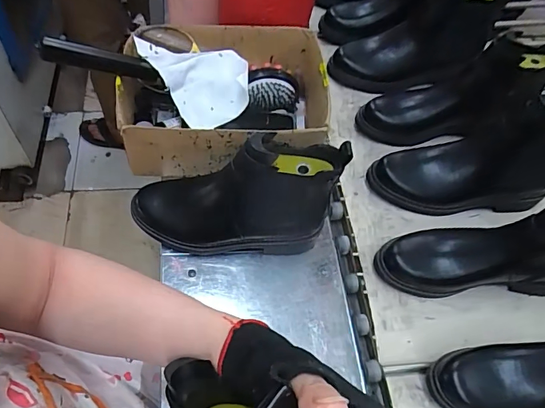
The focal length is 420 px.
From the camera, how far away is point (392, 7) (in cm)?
80.0

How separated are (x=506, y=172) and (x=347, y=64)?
300 millimetres

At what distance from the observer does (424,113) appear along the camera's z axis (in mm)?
693

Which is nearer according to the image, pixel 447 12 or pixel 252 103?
pixel 252 103

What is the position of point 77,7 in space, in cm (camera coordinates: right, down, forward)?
(-55.8, -55.7, 116.5)

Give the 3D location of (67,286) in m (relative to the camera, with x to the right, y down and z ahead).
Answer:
(-0.155, 0.062, 0.292)

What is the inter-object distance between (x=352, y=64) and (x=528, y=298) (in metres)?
0.443

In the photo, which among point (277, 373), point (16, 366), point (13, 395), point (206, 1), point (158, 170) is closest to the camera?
point (277, 373)

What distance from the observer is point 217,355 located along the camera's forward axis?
0.277 m

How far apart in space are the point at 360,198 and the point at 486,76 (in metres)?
0.226

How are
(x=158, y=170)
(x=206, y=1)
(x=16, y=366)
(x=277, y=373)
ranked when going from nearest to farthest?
1. (x=277, y=373)
2. (x=16, y=366)
3. (x=158, y=170)
4. (x=206, y=1)

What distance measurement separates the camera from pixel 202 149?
1.805ft

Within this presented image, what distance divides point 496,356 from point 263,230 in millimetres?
293

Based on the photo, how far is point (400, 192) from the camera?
2.148 ft

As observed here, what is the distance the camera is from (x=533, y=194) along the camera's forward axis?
0.653m

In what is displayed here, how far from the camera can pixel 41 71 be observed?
1223 millimetres

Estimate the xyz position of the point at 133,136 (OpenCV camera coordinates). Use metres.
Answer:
(-0.181, -0.087, 0.525)

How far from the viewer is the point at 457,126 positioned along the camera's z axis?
2.315ft

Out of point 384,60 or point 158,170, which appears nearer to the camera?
point 158,170

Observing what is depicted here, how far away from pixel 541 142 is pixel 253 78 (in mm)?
367

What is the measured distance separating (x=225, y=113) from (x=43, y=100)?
3.464 feet

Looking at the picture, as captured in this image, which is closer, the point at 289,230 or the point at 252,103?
the point at 289,230

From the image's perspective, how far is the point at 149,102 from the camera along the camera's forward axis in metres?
0.626
